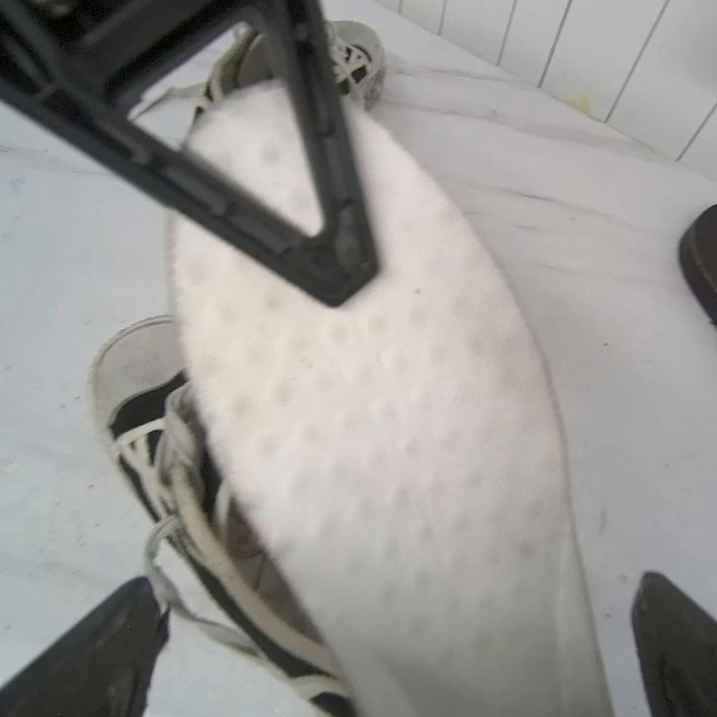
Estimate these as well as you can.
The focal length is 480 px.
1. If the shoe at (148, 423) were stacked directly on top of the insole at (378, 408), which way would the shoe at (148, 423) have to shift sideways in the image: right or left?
right
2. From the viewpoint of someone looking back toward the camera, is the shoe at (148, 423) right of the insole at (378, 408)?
yes
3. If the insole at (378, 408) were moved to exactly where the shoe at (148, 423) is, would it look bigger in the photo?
no
